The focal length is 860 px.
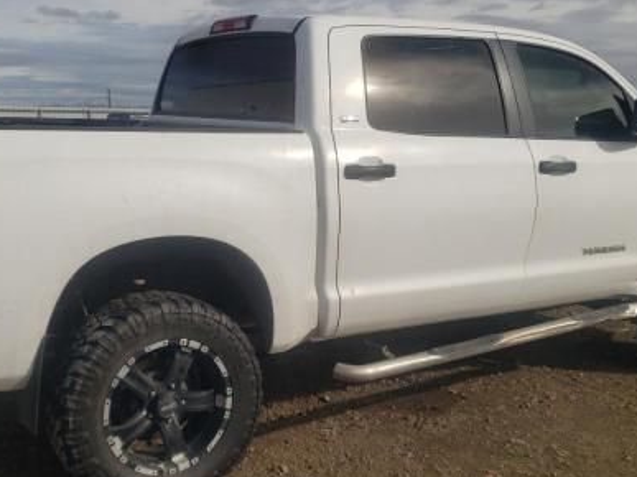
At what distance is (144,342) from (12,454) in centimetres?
116

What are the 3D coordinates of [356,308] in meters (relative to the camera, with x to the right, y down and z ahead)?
(0.16, 0.30, 3.76)

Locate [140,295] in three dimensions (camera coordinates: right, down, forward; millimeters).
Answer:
(-690, 220, 3310)

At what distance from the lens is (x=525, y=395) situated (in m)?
4.92

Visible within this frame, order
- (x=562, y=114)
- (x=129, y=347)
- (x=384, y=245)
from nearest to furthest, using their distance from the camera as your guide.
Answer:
(x=129, y=347)
(x=384, y=245)
(x=562, y=114)

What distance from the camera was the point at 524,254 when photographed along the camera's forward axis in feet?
14.4

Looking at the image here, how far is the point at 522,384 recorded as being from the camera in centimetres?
512

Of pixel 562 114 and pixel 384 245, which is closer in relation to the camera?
pixel 384 245

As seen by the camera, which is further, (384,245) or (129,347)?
(384,245)

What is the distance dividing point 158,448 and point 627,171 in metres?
2.93

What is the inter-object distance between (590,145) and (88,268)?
284cm

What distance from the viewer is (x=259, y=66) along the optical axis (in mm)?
4215

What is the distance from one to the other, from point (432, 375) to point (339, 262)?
1804 mm

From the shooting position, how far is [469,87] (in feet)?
14.2

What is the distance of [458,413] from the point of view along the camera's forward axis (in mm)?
4582

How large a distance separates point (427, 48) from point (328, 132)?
33.2 inches

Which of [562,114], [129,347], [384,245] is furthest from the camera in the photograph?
[562,114]

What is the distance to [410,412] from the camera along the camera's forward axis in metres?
4.58

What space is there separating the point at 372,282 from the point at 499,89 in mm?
1302

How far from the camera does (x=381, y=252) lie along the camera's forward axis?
3.78 meters

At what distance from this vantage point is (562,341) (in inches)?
244

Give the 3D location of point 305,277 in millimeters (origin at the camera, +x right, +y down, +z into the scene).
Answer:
(-56, 162, 3604)

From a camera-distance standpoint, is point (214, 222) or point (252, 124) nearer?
point (214, 222)
